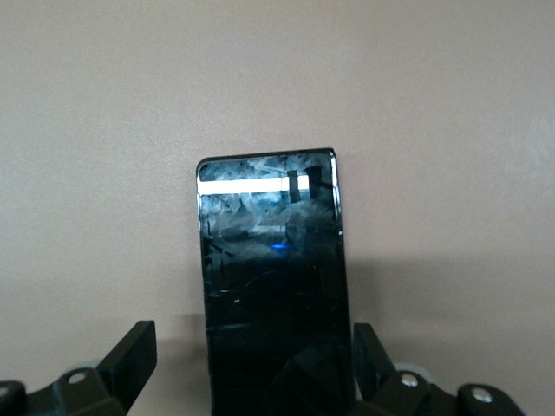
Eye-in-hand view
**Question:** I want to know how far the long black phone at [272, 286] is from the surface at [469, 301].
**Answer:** 10.6 cm.

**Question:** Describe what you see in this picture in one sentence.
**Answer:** A shiny black phone with a smudged, reflective surface lies on a plain beige surface between the two black fingers of the gripper.

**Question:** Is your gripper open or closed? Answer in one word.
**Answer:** Open

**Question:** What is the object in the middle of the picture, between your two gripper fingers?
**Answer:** A black smartphone

